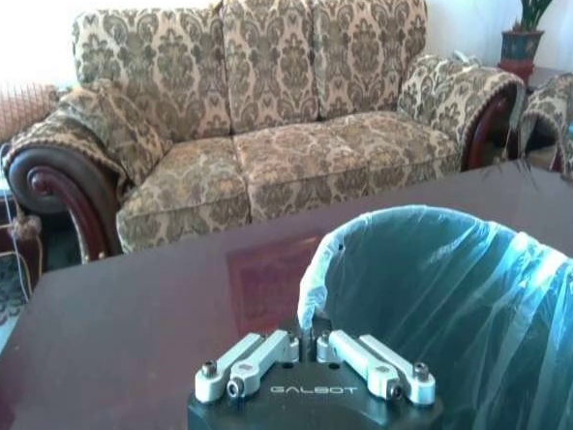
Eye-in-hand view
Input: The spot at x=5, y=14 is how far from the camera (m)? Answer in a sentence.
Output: The depth of the spot at x=5, y=14 is 1.65 m.
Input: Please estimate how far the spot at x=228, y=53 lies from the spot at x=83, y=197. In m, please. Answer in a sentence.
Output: As the crow flies, the spot at x=228, y=53 to the spot at x=83, y=197 is 0.93 m.
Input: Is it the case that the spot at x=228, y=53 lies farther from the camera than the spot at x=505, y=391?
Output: yes
